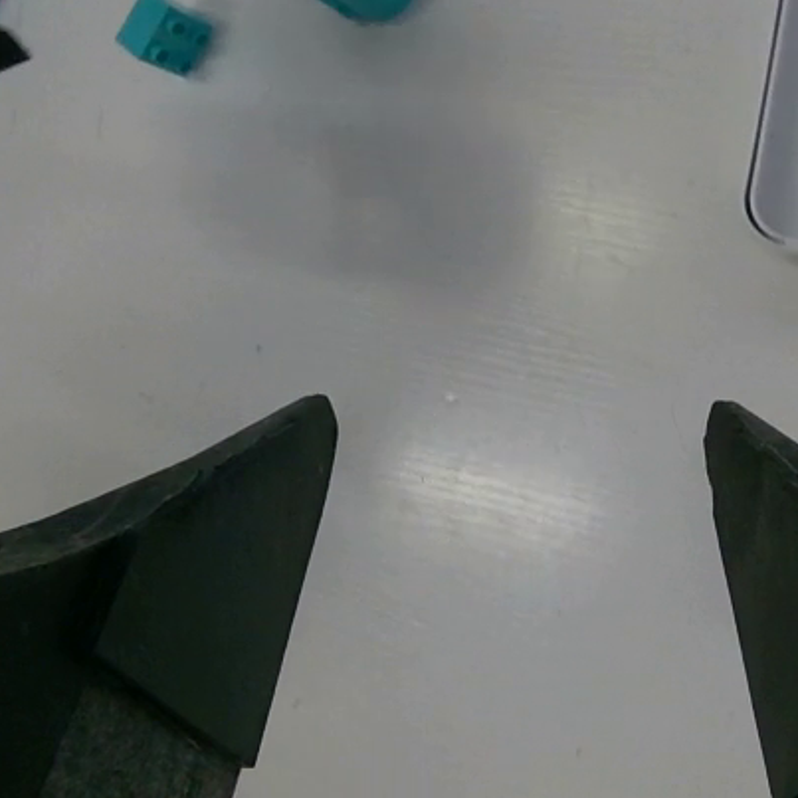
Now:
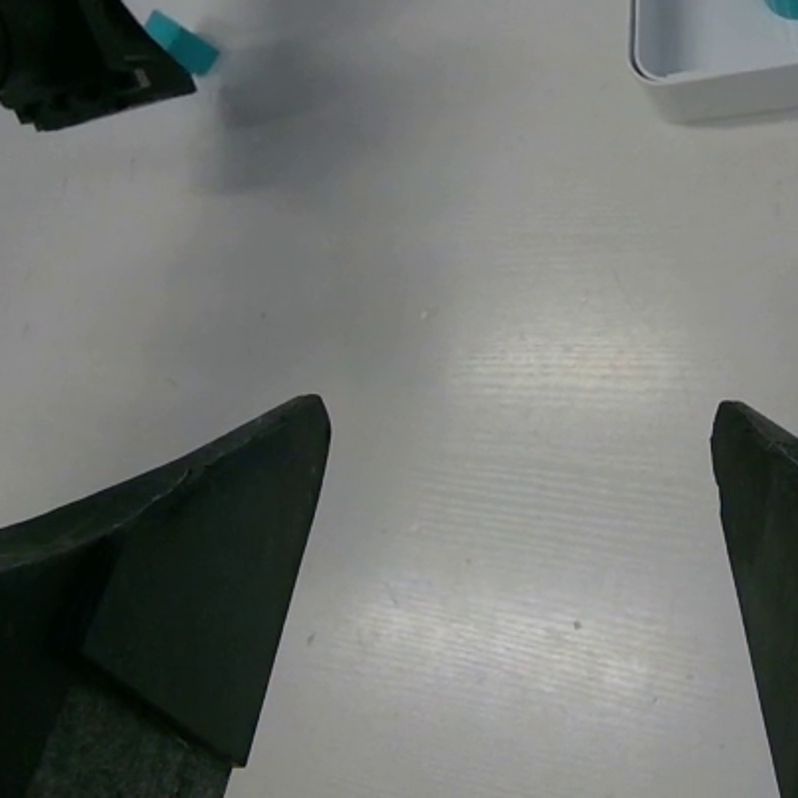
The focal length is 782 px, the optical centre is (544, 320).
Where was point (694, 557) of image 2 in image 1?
[709, 719]
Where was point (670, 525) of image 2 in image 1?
[689, 683]
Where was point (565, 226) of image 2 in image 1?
[623, 340]
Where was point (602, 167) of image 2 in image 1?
[677, 281]
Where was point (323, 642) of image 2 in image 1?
[309, 709]
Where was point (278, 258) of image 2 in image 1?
[278, 287]
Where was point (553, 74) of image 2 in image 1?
[634, 148]
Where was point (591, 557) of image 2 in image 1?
[602, 694]
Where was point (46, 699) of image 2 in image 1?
on the gripper
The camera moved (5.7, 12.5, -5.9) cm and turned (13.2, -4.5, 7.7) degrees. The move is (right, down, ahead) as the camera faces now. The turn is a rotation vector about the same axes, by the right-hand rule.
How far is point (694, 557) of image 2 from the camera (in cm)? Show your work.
Match in image 1: (709, 719)
Lens distortion: small
With the camera's turn undone = (709, 719) rotated by (-13.2, 4.5, -7.7) degrees = (884, 958)
Shift in y = 958 - 557 = 401 px
Pixels from centre = 958 - 320 = 638 px
Depth = (focal length · move down - pixels from centre · move ahead) / shift = (782 · 12.5 - 638 · (-5.9)) / 401 = (9775 - (-3764.2)) / 401 = 13539.2 / 401 = 33.8 cm
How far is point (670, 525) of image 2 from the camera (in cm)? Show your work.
Match in image 1: (689, 683)
Lens distortion: small
With the camera's turn undone = (689, 683) rotated by (-13.2, 4.5, -7.7) degrees = (850, 911)
Shift in y = 911 - 525 = 386 px
Pixels from centre = 911 - 320 = 591 px
Depth = (focal length · move down - pixels from centre · move ahead) / shift = (782 · 12.5 - 591 · (-5.9)) / 386 = (9775 - (-3486.9)) / 386 = 13261.9 / 386 = 34.4 cm
